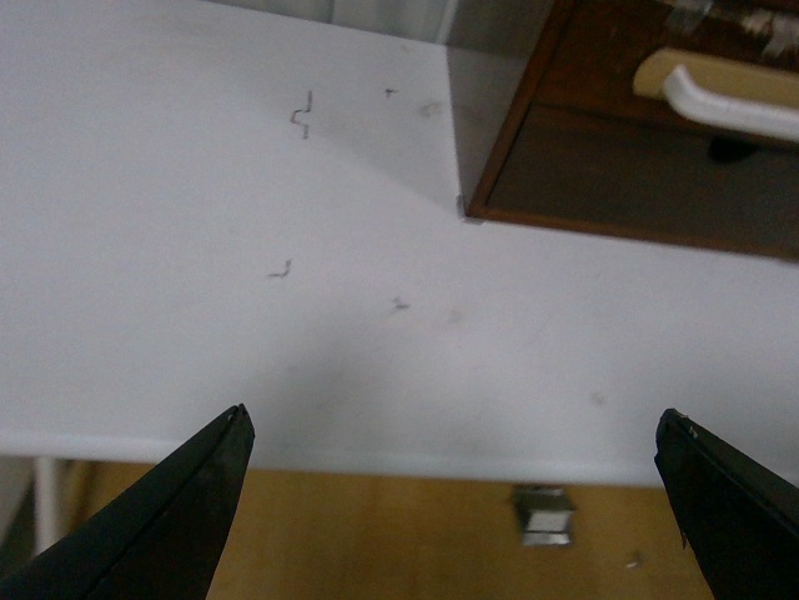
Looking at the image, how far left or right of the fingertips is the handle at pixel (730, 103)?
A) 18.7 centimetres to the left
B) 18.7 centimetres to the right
B
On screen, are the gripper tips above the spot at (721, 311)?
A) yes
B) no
B
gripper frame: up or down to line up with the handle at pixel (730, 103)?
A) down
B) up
B
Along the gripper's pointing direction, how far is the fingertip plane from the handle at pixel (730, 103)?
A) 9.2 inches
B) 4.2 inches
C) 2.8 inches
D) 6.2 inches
A
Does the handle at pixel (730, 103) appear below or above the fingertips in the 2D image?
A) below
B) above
B
